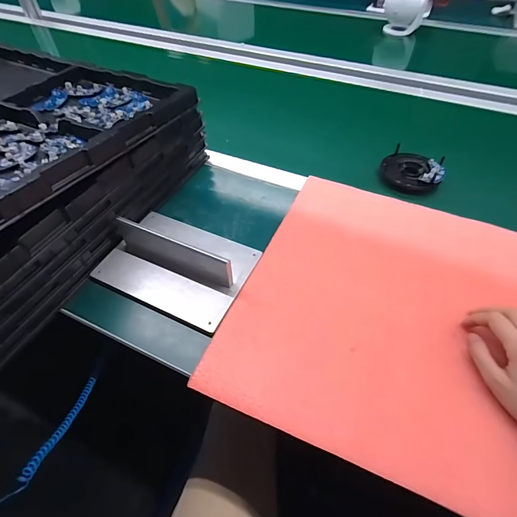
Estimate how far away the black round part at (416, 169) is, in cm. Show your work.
Opposite edges: (380, 162), (442, 180)
Real size ≈ 11.4 cm
Apparent size = √((442 - 380)² + (180 - 162)²) = 65 px
Focal length ≈ 340 px
Depth = focal length · real size / apparent size = 340 · 11.4 / 65 = 59.6 cm
